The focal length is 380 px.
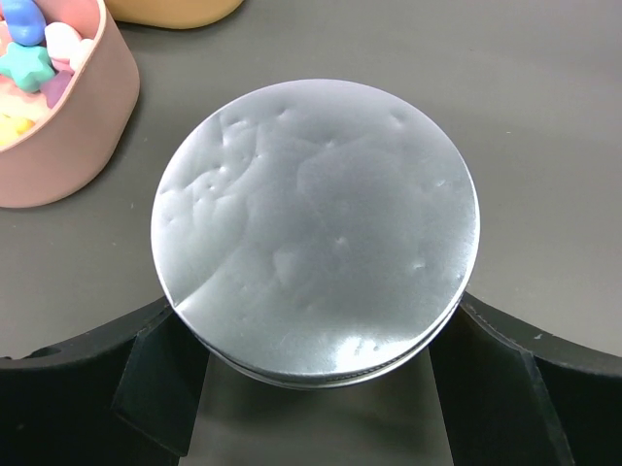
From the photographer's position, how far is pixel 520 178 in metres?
0.169

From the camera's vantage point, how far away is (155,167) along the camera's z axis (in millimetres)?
175

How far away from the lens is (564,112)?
182 millimetres

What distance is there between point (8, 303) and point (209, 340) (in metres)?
0.124

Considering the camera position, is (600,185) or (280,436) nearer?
(280,436)

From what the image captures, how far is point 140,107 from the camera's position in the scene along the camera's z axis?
0.188 meters

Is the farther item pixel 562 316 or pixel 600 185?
pixel 600 185

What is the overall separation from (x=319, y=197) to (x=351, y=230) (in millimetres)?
12

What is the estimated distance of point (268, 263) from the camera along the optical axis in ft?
0.287

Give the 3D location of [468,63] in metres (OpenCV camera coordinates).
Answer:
(0.079, -0.088, 0.195)

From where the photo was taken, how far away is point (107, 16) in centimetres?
15.4

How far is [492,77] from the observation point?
191 mm

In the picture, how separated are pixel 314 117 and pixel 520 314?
0.111 m

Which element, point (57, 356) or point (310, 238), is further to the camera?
point (310, 238)

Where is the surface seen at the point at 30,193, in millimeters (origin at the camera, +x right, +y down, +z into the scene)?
(-116, -16, 153)

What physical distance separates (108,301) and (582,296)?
18.9 cm

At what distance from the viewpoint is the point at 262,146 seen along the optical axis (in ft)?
0.326
